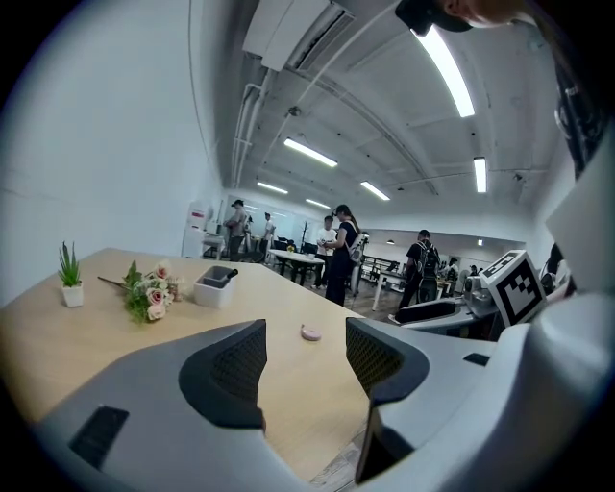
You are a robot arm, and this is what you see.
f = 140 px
Question: Can you measure the spot at (199,242) to the spot at (292,349)?
(a) 8 ft (b) 13 ft
Answer: a

Question: Can you measure the spot at (437,245) to the pink disc at (310,332)?
(a) 18 ft (b) 35 ft
Answer: a

Question: Can you measure the spot at (379,193) to the spot at (217,124)?
(a) 30 ft (b) 14 ft (c) 20 ft
Answer: b

Question: Can you measure the spot at (426,326) to the spot at (178,235)?
(a) 4 ft (b) 1 ft (c) 2 ft (d) 8 ft
Answer: d

Question: Tell me the distance from the viewpoint to the pink disc at (310,332).
(a) 1 ft (b) 2 ft
Answer: a

Question: The spot at (292,349) or the spot at (437,245): which one is nearer the camera?
(a) the spot at (437,245) (b) the spot at (292,349)
Answer: b

Question: Where along the depth axis is the spot at (178,235), counting from the camera?
(a) 4 ft (b) 6 ft
Answer: b

